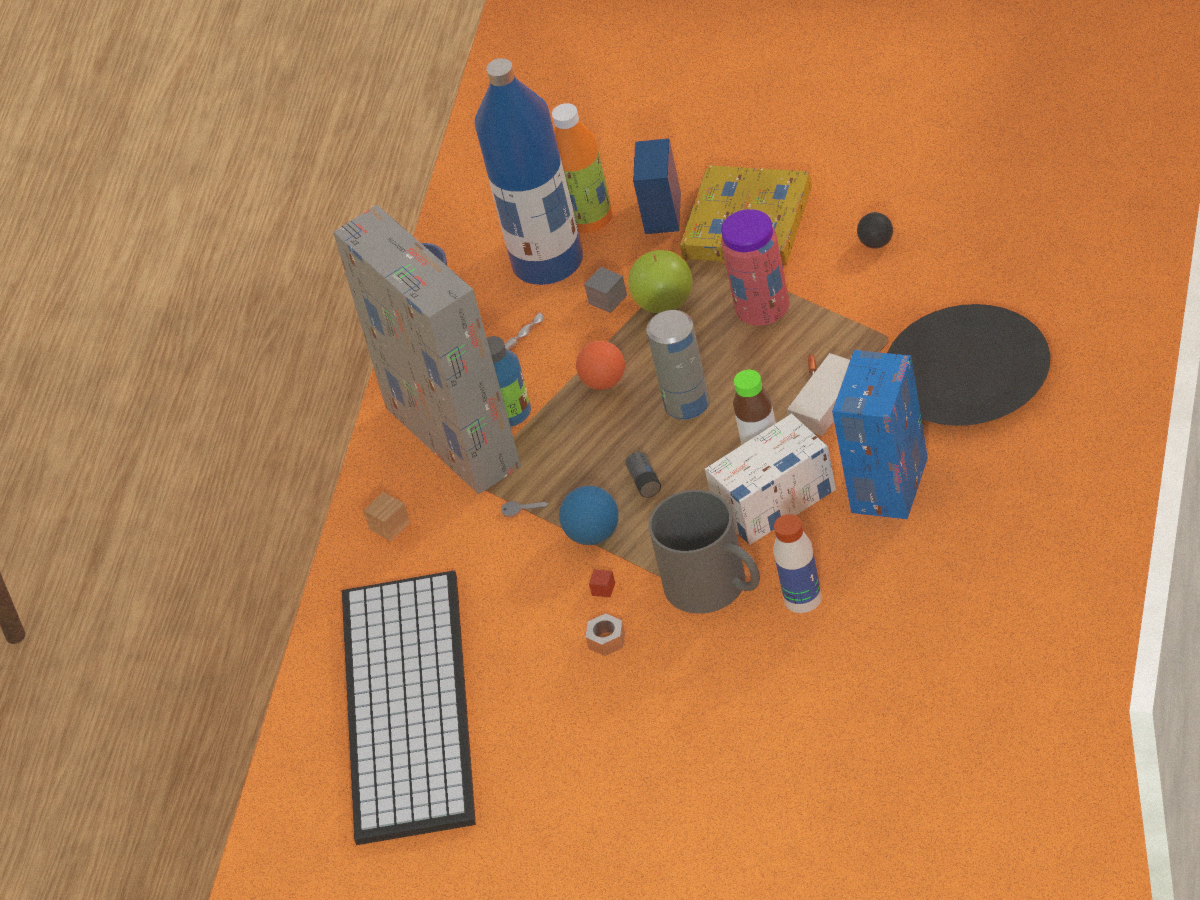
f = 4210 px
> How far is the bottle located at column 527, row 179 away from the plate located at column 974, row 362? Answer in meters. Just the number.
0.56
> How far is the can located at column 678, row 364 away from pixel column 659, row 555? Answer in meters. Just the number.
0.27
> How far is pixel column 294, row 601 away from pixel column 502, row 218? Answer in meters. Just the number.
0.95
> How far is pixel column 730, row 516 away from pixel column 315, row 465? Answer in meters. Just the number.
1.42
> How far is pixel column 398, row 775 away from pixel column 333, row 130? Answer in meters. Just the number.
2.03
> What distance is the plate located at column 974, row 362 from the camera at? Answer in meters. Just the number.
4.81
